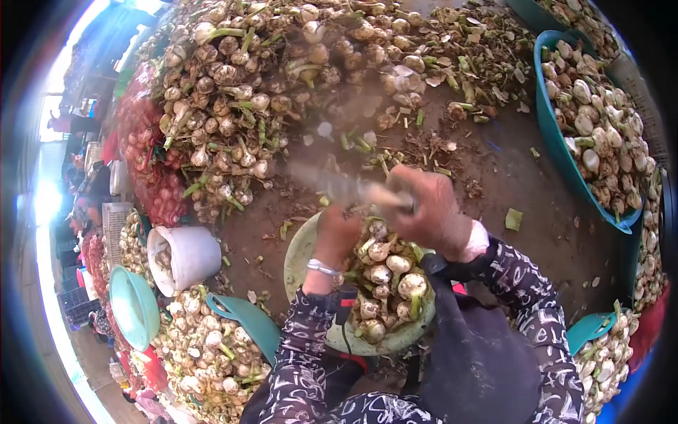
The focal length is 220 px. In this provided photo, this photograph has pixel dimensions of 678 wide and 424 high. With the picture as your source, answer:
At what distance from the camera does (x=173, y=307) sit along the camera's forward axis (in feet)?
1.68

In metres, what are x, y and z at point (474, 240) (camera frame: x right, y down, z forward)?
(0.152, 0.018, 0.224)

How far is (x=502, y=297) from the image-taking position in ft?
0.79

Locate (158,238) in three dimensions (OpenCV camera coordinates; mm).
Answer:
(-685, 49, 579)

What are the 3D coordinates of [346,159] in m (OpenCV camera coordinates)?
(0.003, -0.169, 0.547)

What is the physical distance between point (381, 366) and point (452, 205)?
23.11 inches

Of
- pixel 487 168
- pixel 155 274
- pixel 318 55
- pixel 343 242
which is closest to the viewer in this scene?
pixel 343 242

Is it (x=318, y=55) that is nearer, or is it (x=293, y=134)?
(x=318, y=55)

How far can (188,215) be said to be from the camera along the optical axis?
0.75 metres

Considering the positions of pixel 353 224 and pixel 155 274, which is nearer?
pixel 353 224

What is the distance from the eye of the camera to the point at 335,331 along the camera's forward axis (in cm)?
52.3

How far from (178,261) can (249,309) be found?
11.11 inches

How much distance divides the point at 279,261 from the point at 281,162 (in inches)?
11.77

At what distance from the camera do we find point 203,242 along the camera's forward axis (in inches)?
25.99

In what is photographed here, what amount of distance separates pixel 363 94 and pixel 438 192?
0.42 meters

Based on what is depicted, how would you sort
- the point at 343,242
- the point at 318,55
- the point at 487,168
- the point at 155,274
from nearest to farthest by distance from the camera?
the point at 343,242
the point at 318,55
the point at 487,168
the point at 155,274

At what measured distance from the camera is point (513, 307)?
23.4 centimetres

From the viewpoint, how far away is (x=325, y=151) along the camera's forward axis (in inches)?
22.20

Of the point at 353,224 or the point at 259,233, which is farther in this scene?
the point at 259,233

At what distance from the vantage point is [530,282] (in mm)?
210

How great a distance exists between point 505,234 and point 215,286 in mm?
1017

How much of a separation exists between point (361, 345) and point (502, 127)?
660mm

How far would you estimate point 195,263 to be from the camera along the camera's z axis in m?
0.61
